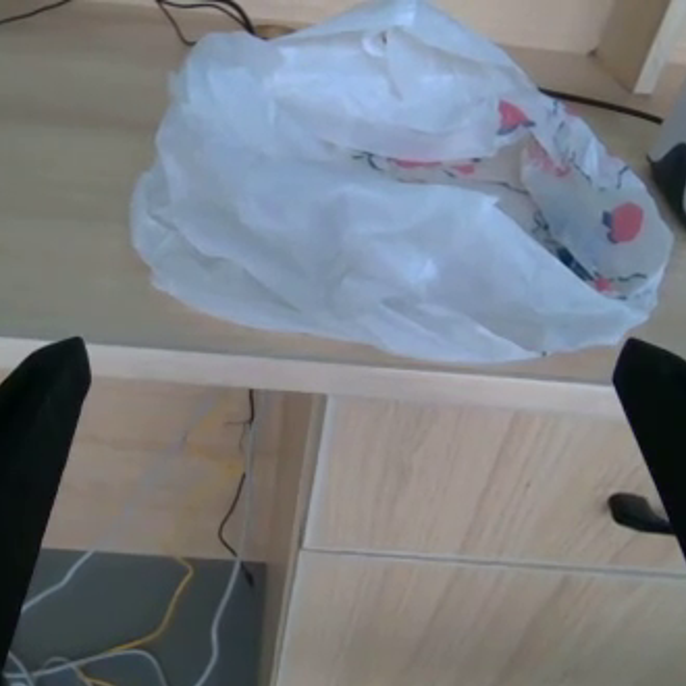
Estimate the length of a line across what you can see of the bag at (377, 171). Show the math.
Physical span ≈ 27.5 cm
Edges: (158, 129), (668, 227)
Span in the image = √((668 - 158)² + (227 - 129)²) = 519 px
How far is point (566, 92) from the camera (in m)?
0.62
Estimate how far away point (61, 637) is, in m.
1.17
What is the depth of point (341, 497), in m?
0.39
